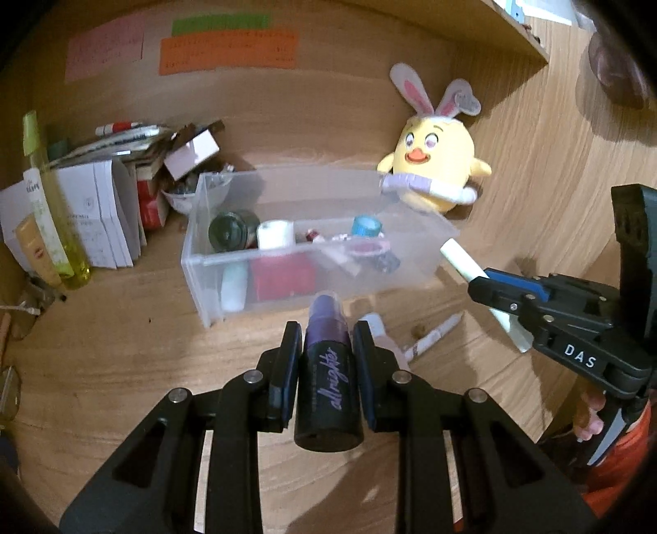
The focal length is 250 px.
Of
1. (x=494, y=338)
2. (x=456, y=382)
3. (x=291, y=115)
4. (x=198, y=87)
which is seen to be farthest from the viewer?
(x=291, y=115)

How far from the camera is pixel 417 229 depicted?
0.989ft

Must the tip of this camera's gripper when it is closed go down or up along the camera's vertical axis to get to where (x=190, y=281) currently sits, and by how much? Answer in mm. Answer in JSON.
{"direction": "up", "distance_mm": 23}

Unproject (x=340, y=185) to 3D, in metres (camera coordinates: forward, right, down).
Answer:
(0.333, 0.016, -0.110)

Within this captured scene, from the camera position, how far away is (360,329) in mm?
108

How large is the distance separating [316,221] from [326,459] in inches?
11.51

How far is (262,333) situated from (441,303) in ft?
0.630

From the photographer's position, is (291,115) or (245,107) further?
(291,115)

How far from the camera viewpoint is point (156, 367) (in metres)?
0.161

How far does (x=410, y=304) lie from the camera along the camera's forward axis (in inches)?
10.10

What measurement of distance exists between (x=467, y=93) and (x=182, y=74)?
480mm

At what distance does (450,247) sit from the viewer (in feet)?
0.583

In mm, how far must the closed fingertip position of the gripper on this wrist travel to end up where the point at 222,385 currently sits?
103

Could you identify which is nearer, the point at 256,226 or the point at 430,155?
the point at 256,226

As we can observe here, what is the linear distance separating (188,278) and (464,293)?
29.5cm

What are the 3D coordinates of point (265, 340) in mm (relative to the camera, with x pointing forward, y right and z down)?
(203, -53, 63)

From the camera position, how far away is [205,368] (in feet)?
0.565

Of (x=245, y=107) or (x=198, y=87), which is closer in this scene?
(x=198, y=87)

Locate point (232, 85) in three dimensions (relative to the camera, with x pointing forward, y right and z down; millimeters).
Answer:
(283, -141, -265)

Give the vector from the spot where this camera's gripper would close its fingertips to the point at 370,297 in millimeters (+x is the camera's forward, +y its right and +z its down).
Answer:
(127, 44, -2)

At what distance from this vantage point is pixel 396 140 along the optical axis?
0.445 meters

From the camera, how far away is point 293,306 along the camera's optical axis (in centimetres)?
23.2

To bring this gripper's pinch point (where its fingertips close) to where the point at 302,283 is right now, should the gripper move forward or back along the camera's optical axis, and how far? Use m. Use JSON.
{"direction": "forward", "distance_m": 0.080}

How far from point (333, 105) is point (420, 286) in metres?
0.319

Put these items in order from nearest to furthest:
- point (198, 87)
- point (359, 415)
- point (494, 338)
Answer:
point (359, 415)
point (494, 338)
point (198, 87)

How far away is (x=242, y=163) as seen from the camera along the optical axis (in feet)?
1.222

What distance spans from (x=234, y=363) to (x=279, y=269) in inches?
3.32
